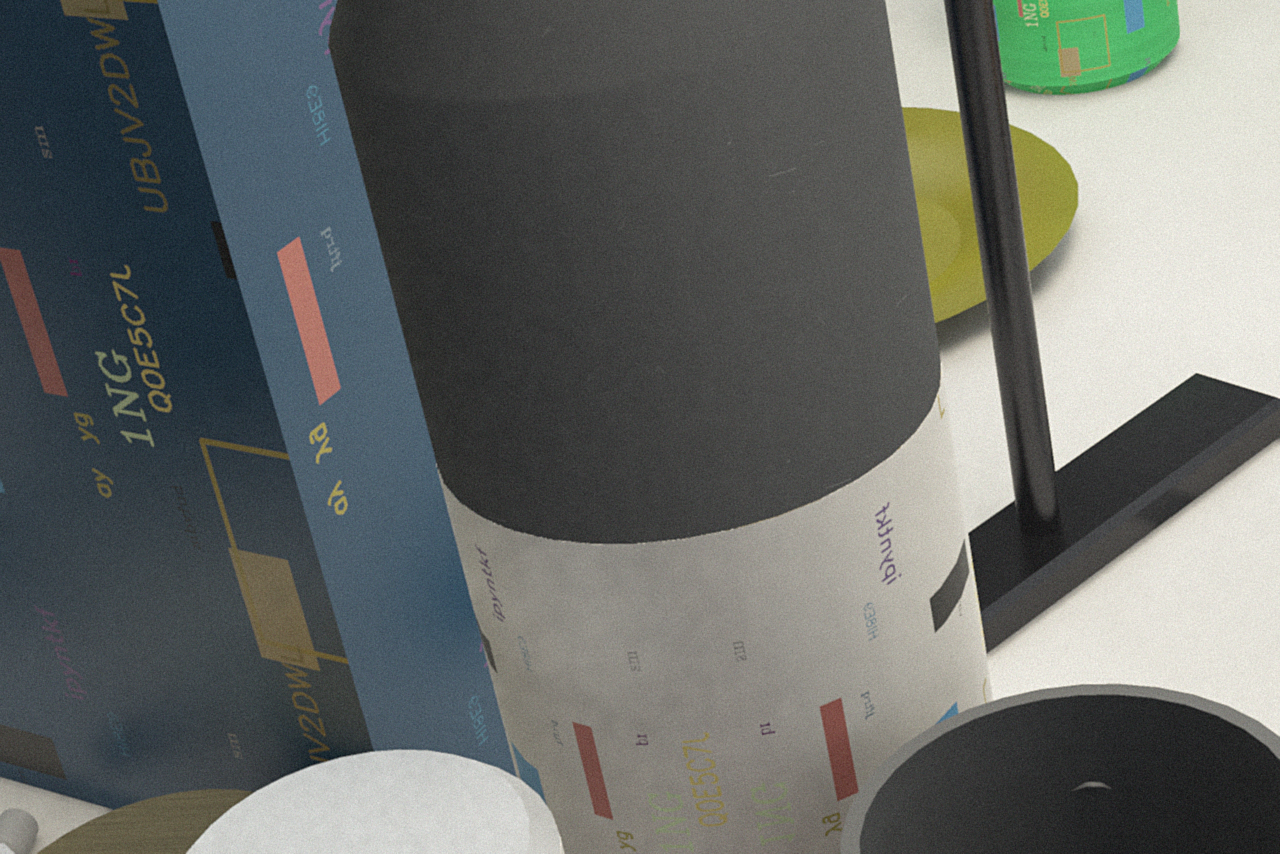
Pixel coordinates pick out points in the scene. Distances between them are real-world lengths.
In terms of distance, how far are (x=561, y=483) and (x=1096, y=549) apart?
27.3 cm

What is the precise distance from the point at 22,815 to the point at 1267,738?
0.341 m

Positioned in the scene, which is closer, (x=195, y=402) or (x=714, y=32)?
(x=714, y=32)

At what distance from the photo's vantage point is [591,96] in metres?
0.406

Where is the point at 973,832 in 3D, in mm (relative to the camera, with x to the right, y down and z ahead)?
(56, 68, 467)

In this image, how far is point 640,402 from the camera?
43.1 centimetres

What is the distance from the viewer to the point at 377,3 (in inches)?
16.66

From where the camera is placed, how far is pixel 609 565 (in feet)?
1.470

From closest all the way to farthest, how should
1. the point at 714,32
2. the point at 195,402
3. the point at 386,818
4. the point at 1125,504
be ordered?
the point at 714,32
the point at 386,818
the point at 195,402
the point at 1125,504

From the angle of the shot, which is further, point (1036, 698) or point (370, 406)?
point (370, 406)

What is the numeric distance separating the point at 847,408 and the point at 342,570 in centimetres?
18.0

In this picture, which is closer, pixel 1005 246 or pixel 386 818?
pixel 386 818

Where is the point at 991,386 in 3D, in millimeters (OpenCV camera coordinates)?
(98, -11, 780)

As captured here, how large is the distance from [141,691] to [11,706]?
0.052 metres

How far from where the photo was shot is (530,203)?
0.417m

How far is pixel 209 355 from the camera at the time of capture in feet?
1.869

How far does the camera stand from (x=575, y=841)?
1.607ft

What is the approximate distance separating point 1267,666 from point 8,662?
0.297 meters

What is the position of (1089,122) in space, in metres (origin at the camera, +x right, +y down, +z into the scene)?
(0.147, -0.100, 0.917)

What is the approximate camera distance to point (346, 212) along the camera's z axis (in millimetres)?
577

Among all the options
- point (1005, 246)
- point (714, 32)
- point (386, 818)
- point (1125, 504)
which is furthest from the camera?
point (1125, 504)

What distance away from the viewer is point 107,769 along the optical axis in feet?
2.206

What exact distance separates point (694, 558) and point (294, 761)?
20.9 cm
